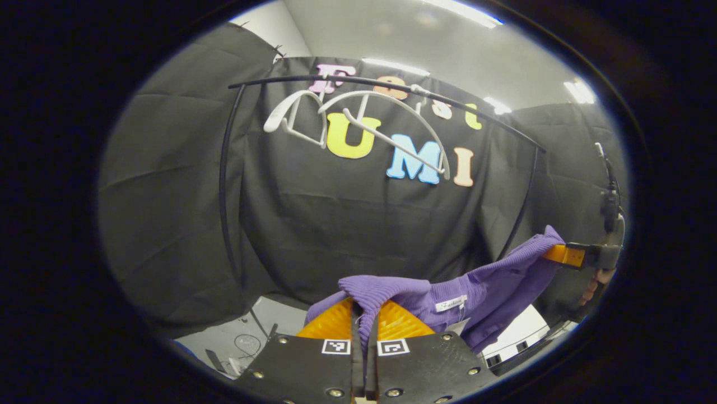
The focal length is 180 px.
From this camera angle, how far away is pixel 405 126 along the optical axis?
1.071 meters

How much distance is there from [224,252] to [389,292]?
3.574 feet

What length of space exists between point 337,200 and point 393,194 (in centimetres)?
33.6

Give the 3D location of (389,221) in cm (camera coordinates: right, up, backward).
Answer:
(18.7, -11.1, -105.9)

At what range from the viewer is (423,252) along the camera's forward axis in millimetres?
1124

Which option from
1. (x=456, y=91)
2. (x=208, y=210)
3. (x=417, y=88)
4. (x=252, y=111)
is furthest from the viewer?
(x=456, y=91)

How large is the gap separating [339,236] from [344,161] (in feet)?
1.620

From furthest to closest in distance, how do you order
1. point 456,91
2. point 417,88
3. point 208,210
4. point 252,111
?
point 456,91 → point 252,111 → point 208,210 → point 417,88

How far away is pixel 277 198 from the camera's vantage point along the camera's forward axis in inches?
38.29

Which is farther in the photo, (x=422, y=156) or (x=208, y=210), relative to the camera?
(x=422, y=156)

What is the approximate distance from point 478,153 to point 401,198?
77.4 centimetres

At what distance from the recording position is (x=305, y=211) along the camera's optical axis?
99.1cm

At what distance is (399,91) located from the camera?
3.427 feet

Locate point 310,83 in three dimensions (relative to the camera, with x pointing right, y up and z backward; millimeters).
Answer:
(-350, 1002, -973)

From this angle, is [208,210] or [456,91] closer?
[208,210]

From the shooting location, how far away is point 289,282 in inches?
40.44

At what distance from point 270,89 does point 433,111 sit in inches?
47.59

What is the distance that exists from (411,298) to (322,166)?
959 millimetres

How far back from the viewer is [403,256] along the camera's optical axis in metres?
1.093

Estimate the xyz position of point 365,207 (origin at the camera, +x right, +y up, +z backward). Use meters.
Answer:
(0.041, -0.011, -1.035)

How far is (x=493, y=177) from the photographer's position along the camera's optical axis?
3.497ft

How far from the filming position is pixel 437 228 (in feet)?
3.681
